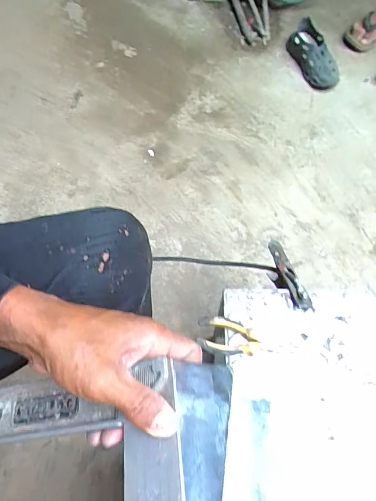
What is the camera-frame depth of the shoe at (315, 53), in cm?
125.0
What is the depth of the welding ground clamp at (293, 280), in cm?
60.8
